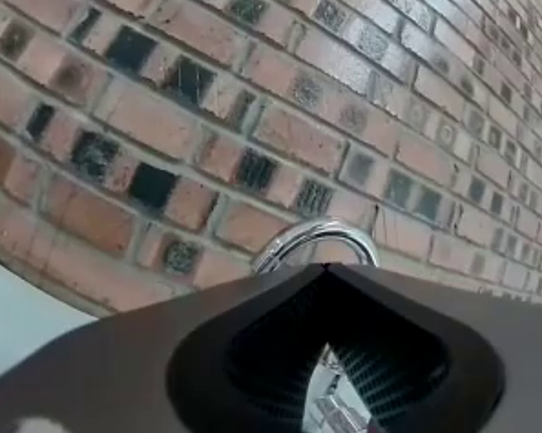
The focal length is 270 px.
Input: What's the straight distance from the spot at column 212, row 271 over to the spot at column 84, row 223?
a. 29 cm
b. 106 cm
c. 55 cm
d. 15 cm
Output: d
Input: From the camera, how far is the spot at column 212, row 271?
a. 33 cm
b. 21 cm
c. 53 cm
d. 13 cm
Output: a
Input: From where the camera sits, does the spot at column 159, row 97 lie nearer than the spot at column 462, row 2?
a. Yes
b. No
Output: a
Input: How far from the camera would you say the spot at column 75, row 53 is?
a. 17 cm
b. 25 cm
c. 7 cm
d. 11 cm
Output: b
Input: how far away is the spot at column 84, row 223 from the camera in this shot
a. 15 cm
b. 29 cm
Output: b
